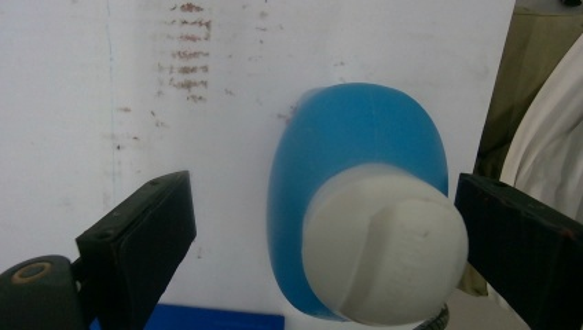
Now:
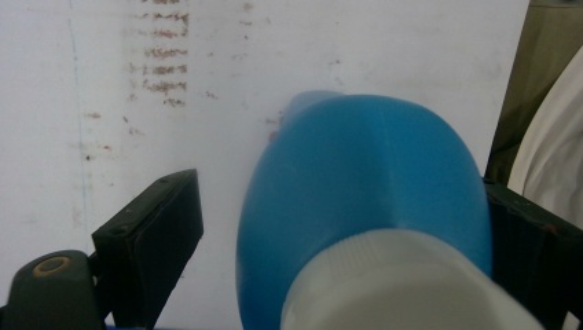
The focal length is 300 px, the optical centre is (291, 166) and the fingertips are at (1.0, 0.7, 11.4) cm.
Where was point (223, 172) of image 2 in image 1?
[237, 162]
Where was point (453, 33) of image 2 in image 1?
[444, 39]
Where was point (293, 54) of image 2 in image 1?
[302, 56]
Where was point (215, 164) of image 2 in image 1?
[230, 155]
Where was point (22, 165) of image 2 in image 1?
[60, 153]
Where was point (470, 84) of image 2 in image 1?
[460, 84]
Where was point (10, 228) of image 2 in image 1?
[47, 210]
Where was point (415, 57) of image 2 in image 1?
[411, 59]
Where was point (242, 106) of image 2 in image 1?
[257, 102]
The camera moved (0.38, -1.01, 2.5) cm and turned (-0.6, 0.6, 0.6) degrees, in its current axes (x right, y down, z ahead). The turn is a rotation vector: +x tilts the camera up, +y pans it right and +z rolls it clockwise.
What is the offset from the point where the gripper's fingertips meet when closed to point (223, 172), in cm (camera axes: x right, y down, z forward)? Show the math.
Same point in image 1: (237, 162)
Lens distortion: small
Without the rotation = (237, 162) rotated by (0.6, -0.6, -0.6) degrees = (234, 159)
Disparity in y = 159 − 172 = -13 px
Pixels from centre = 159 − 166 = -7 px
Depth = (focal length × move down − pixels from centre × move ahead) ÷ disparity = (300 × (-1.01) − (-7) × 2.5) ÷ (-13) = (-303 − (-17.5)) ÷ (-13) = -285.5 ÷ (-13) = 22.0 cm
Right of the camera = (x − centre x) × depth ÷ focal length = (223 − 291) × 22.0 ÷ 300 = -5.0 cm
Down from the camera = (y − centre y) × depth ÷ focal length = (172 − 166) × 22.0 ÷ 300 = 0.4 cm
From the fingertips = (right, down, depth) − fingertips = (-5.0, 0.4, 22.0) − (1.0, 0.7, 11.4) = (-6.0, -0.3, 10.6) cm
Would closing now pinch that exact spot? no
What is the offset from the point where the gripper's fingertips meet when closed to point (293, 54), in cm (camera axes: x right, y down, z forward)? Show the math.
Same point in image 1: (302, 56)
Lens distortion: small
Without the rotation = (302, 56) rotated by (0.6, -0.6, -0.6) degrees = (298, 52)
Disparity in x = 298 − 293 = 5 px, too small to triangulate
Estimated depth ≈ 19.9 cm
Right of the camera = (x − centre x) × depth ÷ focal length = (293 − 291) × 19.9 ÷ 300 = 0.1 cm
Down from the camera = (y − centre y) × depth ÷ focal length = (54 − 166) × 19.9 ÷ 300 = -7.4 cm
From the fingertips = (right, down, depth) − fingertips = (0.1, -7.4, 19.9) − (1.0, 0.7, 11.4) = (-0.9, -8.1, 8.5) cm
Would closing now pinch that exact spot? no
